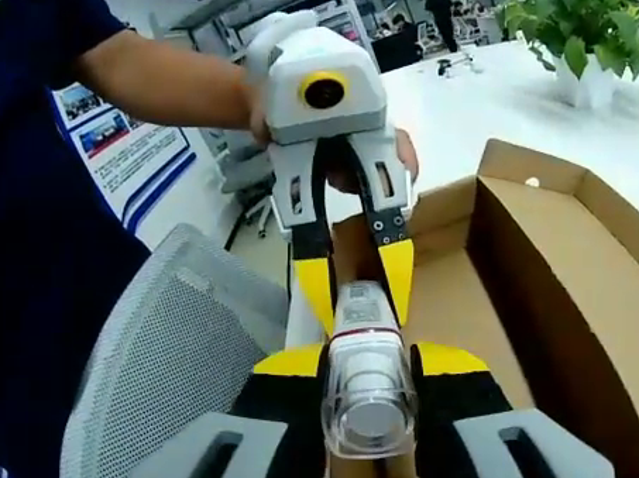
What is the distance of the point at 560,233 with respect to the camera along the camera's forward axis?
181 mm

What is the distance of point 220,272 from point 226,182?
2.15 metres

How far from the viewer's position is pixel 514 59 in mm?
838

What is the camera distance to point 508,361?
0.19 metres

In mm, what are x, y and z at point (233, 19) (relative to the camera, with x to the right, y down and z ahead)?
(-1228, -2713, 2906)

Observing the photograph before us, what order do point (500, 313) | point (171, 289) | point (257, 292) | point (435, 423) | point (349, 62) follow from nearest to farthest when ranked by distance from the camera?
point (435, 423) < point (349, 62) < point (500, 313) < point (171, 289) < point (257, 292)

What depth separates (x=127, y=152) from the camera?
59.00 inches

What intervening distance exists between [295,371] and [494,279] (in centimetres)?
24.5

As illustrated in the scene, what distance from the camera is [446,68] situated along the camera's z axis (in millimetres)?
983

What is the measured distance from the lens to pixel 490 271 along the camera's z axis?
0.27 metres

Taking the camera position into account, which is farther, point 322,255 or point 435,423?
point 322,255

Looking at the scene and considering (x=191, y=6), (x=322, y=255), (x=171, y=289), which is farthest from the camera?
(x=191, y=6)

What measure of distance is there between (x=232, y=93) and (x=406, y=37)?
3.24m

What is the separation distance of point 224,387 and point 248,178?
2.13m

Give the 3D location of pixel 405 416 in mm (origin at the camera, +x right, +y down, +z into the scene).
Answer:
(22, 52, 73)

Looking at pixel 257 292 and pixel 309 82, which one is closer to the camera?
pixel 309 82

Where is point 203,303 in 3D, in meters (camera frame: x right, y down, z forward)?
(-0.134, 0.075, 0.318)

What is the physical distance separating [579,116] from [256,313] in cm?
67.2

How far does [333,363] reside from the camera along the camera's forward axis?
9.8 cm

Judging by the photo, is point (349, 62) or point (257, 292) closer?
point (349, 62)

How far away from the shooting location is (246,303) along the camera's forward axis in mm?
358

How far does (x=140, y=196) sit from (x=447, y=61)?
1.86 meters

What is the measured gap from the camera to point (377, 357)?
0.307 feet
